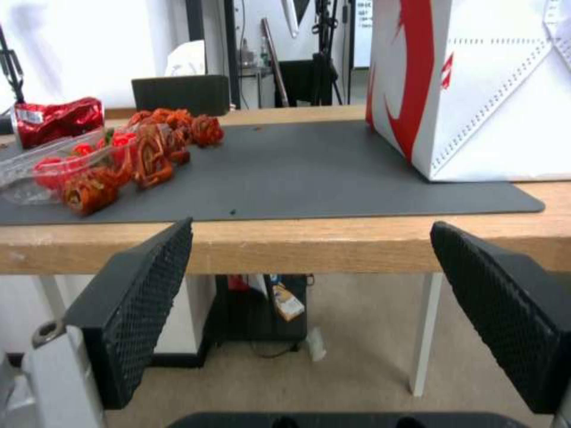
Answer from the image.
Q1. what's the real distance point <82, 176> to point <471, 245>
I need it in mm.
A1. 289 mm

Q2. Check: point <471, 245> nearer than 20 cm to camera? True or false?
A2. true

